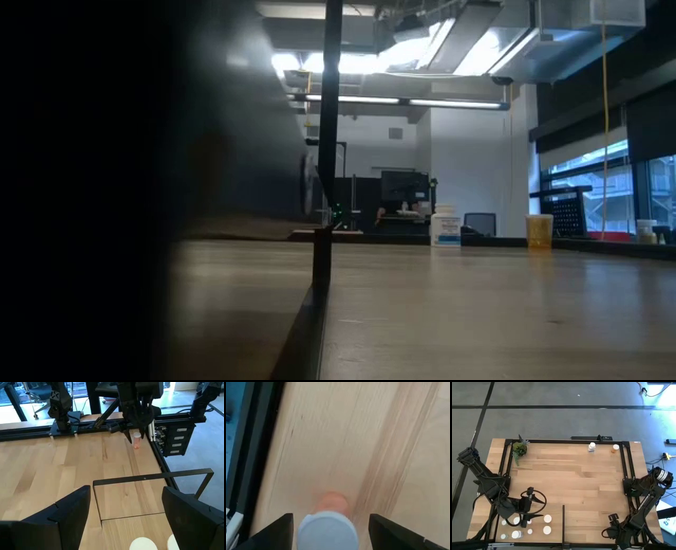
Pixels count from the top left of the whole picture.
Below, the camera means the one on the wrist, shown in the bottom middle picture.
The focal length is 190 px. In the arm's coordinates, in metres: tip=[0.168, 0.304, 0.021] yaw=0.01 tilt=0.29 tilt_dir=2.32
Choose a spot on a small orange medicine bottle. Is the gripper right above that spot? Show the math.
Small orange medicine bottle: pixel (328, 540)
Spot straight below the gripper: (335, 518)
Gap right in the image ≈ 0.000 m
Gap up in the image ≈ 0.000 m
Image right, in the arm's axes = (cos(yaw), sin(yaw)) = (cos(0.01), sin(0.01)) = (1.000, 0.010)
Image up, in the arm's axes = (-sin(yaw), cos(yaw)) = (-0.010, 1.000)
Move = gap right · image right + gap up · image up = 0.000 · (1.000, 0.010) + 0.000 · (-0.010, 1.000) = (0.000, 0.000) m
Goal = tip + move = (0.168, 0.304) + (0.000, 0.000) = (0.168, 0.304) m
Distance to move = √(0.000² + 0.000²) = 0.000 m
Lined up (within 0.02 m)? 0.000 < 0.02, so yes
